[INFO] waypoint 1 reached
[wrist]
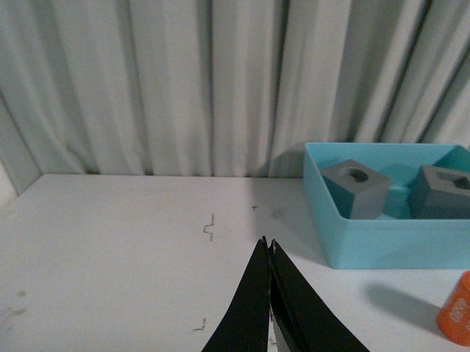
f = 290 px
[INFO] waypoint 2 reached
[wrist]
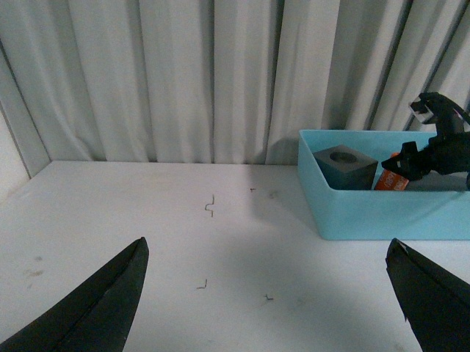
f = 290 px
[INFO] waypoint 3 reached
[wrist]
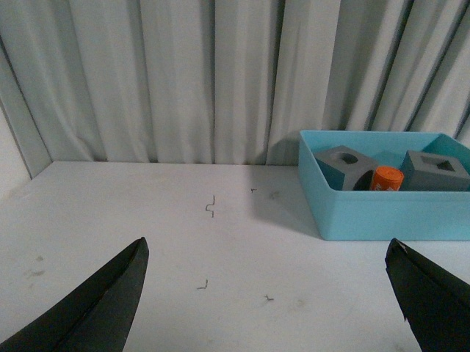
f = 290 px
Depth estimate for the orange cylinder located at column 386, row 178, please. 48.7 cm
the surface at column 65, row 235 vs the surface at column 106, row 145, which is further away the surface at column 106, row 145
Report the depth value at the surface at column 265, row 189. 60.7 cm
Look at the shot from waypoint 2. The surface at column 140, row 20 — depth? 51.7 cm
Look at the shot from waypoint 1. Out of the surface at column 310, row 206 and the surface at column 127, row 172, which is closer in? the surface at column 310, row 206
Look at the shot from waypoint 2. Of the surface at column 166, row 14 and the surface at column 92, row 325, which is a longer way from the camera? the surface at column 166, row 14
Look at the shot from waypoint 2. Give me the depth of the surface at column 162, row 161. 69.6 cm
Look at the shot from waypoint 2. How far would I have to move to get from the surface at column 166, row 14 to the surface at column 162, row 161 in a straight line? 31.6 cm
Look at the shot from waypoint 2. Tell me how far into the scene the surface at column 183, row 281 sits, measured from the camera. 40.6 cm
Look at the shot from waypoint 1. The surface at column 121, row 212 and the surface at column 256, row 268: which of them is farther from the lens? the surface at column 121, row 212
